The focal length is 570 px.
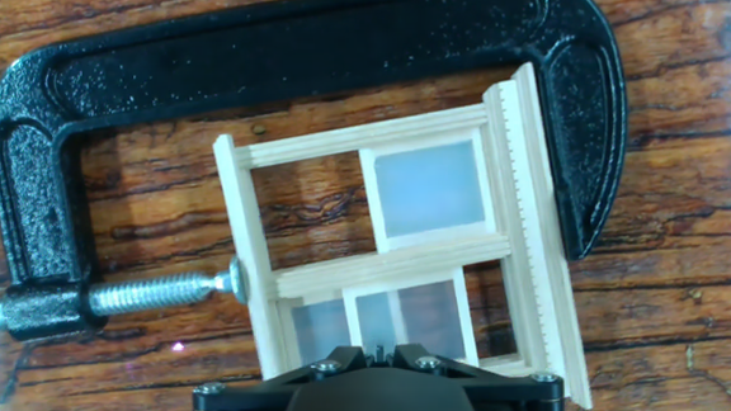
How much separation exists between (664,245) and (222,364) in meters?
0.229

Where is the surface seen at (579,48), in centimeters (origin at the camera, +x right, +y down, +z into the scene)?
(9.8, -7.2, 26.1)

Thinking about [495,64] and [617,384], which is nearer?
[495,64]

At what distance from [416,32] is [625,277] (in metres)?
0.158

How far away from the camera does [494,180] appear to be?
0.892ft

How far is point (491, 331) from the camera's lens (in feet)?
0.939

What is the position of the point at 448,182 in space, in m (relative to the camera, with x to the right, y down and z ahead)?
(0.040, -0.011, 0.275)

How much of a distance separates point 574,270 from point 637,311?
3.8 centimetres

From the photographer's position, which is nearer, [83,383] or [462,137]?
[462,137]

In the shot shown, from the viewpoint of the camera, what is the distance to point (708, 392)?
28.7cm

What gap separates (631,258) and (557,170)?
0.219ft

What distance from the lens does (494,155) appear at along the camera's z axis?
0.269m

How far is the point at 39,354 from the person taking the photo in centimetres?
29.2

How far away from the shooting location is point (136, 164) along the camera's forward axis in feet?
0.935

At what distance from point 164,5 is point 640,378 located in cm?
29.9

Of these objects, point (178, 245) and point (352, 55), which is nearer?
point (352, 55)

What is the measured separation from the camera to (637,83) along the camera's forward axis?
27.8 cm

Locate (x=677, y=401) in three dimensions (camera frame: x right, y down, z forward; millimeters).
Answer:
(158, 100, 287)

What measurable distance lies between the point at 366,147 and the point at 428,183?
3.5 centimetres

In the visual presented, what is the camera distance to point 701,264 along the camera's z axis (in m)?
0.283

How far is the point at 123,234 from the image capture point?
0.943ft
